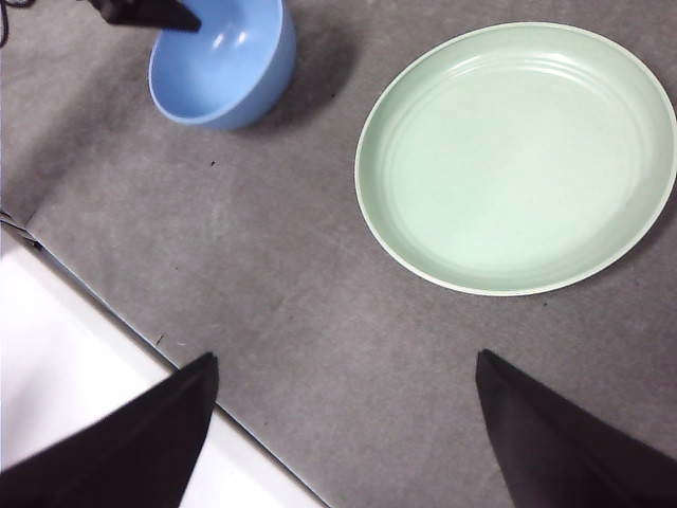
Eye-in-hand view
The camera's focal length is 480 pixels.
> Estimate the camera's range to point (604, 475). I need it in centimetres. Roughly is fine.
Approximately 7 cm
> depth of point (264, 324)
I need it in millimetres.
Approximately 356 mm
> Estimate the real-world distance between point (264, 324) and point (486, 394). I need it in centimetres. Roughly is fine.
Approximately 26 cm
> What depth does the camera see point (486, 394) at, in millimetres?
Approximately 114 mm
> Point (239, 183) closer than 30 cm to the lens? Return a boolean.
False
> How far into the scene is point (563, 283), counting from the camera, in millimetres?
Approximately 279 mm
